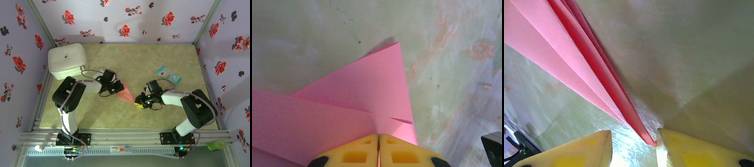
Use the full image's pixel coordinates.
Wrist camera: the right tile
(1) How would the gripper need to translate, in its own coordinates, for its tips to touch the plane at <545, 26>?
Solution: It's 0.045 m left, 0.039 m up and 0.036 m forward.
